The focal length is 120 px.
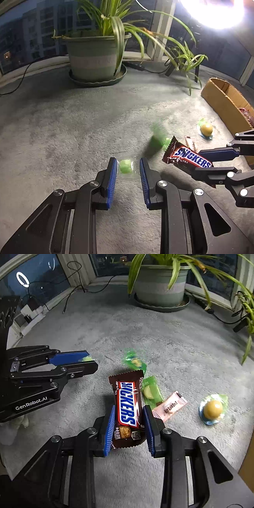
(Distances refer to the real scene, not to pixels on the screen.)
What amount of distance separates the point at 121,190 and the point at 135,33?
24.9 cm

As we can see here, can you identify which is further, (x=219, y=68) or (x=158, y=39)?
(x=219, y=68)

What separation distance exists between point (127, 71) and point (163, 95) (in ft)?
0.441

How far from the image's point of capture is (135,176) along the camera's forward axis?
0.474 feet

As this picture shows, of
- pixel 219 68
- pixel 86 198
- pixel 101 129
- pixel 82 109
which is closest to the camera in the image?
pixel 86 198

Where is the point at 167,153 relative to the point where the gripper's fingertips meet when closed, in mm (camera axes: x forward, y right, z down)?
(9, 49, -5)

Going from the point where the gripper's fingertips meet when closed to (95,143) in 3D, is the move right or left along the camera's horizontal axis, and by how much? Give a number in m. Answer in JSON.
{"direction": "left", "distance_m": 0.046}

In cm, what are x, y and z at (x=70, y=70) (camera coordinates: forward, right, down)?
(26.4, -14.7, -14.7)

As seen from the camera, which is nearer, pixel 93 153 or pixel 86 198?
pixel 86 198

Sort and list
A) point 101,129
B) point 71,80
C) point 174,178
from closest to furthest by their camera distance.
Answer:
point 174,178 < point 101,129 < point 71,80

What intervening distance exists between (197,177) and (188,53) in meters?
0.303

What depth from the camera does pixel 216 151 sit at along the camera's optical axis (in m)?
0.120

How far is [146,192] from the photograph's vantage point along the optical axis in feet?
0.244

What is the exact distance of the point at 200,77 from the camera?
408 millimetres

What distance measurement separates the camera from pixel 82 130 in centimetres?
17.9

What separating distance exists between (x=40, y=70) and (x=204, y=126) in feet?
1.630

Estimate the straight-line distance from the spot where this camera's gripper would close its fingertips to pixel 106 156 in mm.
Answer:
41

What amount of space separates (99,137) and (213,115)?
280 mm

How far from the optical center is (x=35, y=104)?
0.664 ft

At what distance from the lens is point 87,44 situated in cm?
17.1

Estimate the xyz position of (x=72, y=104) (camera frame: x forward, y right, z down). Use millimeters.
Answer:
(211, -106, -43)

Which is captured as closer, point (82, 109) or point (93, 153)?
point (93, 153)

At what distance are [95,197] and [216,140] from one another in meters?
0.249

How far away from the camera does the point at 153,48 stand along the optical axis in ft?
1.218

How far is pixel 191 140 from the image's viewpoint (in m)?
0.192

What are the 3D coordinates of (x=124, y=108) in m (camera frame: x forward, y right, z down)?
(0.220, -0.005, -0.034)

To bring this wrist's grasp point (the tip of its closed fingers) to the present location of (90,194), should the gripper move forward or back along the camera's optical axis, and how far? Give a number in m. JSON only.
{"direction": "back", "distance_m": 0.064}
